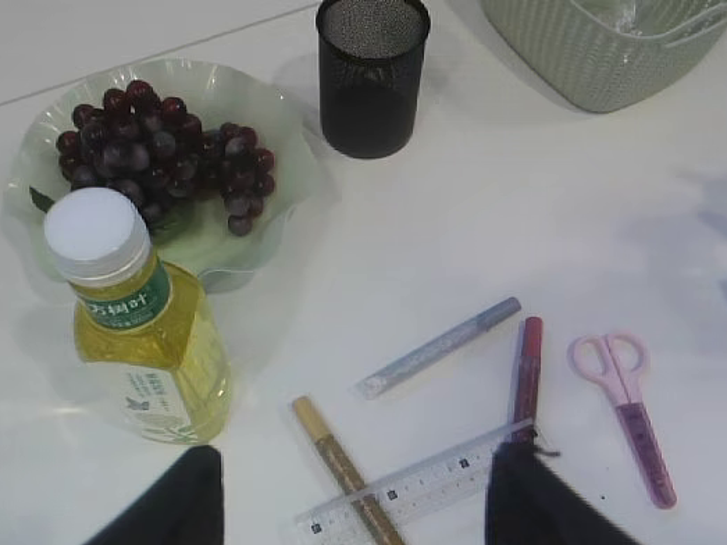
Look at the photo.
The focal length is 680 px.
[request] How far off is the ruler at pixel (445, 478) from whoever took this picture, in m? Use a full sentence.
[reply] The range from the camera to the ruler at pixel (445, 478) is 0.438 m.
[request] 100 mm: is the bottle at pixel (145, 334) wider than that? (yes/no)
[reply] no
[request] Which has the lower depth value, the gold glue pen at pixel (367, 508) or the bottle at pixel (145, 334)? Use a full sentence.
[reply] In the depth comparison of the gold glue pen at pixel (367, 508) and the bottle at pixel (145, 334), the closer one is the bottle.
